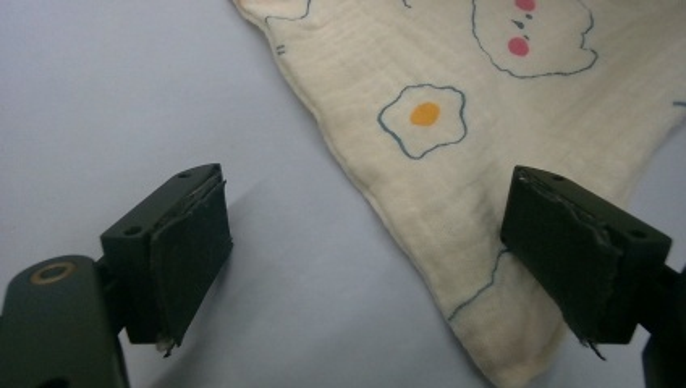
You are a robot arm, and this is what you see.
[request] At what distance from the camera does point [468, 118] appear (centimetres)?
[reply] 12.1 centimetres
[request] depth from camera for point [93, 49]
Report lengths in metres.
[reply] 0.132 metres
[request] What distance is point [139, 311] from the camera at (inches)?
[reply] 2.4 inches
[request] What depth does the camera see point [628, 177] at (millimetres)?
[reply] 115 millimetres
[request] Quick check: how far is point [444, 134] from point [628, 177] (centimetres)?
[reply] 6.2 centimetres
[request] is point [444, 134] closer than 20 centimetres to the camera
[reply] yes
